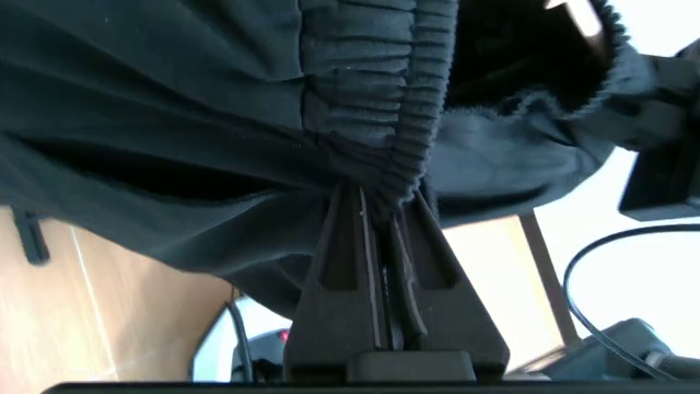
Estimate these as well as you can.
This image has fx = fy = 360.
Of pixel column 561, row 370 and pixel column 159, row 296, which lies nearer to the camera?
pixel column 561, row 370
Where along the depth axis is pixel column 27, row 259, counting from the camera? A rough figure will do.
0.97 m
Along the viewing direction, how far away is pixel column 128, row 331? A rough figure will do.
1.05 m
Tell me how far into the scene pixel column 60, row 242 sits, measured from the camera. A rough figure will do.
1.01 m
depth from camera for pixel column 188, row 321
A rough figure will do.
1.12 m
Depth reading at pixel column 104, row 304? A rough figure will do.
1.03 m
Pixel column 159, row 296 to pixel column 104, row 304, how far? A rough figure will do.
0.14 m
